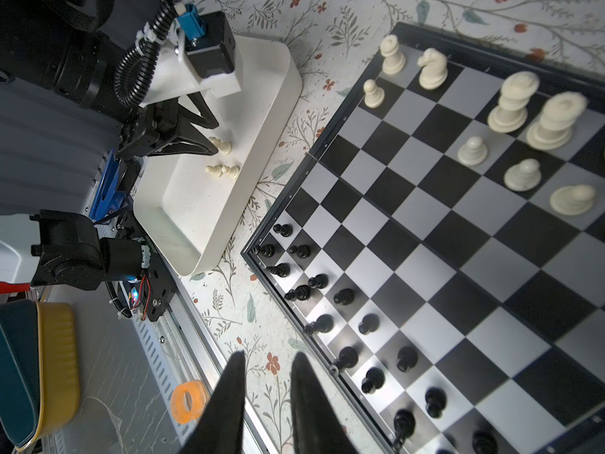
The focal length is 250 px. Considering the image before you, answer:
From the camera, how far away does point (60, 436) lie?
1.555 ft

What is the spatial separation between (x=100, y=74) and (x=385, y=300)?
0.281m

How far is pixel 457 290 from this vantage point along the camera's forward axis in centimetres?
18.7

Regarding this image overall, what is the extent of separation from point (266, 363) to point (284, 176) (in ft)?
0.630

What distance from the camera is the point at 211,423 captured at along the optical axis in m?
0.060

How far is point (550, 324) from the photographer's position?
0.545 ft

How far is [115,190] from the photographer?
43.3 centimetres

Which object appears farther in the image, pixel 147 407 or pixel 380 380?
pixel 147 407

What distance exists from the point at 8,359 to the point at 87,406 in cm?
21.9

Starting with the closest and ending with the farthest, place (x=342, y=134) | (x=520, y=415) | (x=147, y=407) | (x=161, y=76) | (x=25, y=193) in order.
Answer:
(x=520, y=415) < (x=161, y=76) < (x=342, y=134) < (x=147, y=407) < (x=25, y=193)

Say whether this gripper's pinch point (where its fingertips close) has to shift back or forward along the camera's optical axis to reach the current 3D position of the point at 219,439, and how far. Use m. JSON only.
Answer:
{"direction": "back", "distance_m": 0.037}

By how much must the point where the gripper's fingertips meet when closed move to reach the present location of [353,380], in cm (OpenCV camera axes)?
(5.3, 6.5, 11.7)

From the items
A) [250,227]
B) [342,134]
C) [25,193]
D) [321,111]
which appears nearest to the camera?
[342,134]

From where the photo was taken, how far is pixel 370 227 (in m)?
0.217

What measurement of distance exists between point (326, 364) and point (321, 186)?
146 millimetres

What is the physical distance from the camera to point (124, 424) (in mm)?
373

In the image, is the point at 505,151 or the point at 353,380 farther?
the point at 353,380

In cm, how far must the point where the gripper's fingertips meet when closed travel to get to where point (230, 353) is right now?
23.4

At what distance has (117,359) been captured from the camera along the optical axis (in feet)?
1.334

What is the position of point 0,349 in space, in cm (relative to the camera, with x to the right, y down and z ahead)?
(-62.5, 23.8, 45.2)

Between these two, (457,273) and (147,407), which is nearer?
(457,273)

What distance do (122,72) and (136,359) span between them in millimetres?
390

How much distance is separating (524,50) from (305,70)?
0.185 metres

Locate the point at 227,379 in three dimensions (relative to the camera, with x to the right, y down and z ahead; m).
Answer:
(-0.023, 0.043, 0.076)

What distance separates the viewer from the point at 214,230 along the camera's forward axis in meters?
0.276

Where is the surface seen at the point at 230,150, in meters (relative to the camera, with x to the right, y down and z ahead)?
(-0.098, -0.095, 0.326)

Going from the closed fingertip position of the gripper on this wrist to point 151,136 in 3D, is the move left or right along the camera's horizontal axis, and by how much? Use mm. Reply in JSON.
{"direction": "left", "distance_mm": 122}
